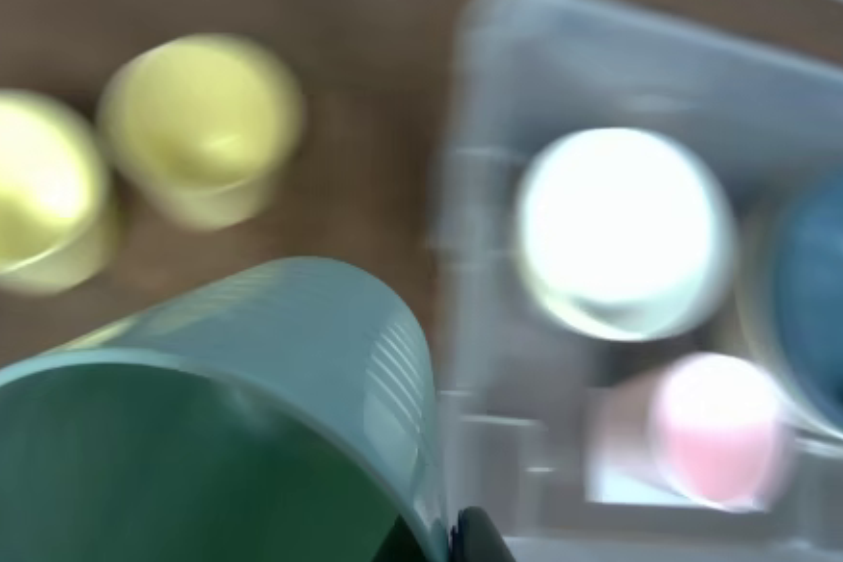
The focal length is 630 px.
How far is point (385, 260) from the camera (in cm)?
38.3
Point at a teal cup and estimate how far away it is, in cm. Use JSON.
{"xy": [158, 487], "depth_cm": 13.5}
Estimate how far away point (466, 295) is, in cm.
39.2
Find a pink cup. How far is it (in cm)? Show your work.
Pixel: (691, 435)
Opposite edges: (688, 502), (699, 354)
Span in pixels = √((699 − 688)² + (502 − 354)²) = 148 px
Real span ≈ 7.5 cm
Distance from the camera = focal length × real span / span in pixels = 630 × 7.5 / 148 = 31.9 cm
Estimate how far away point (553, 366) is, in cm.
39.7
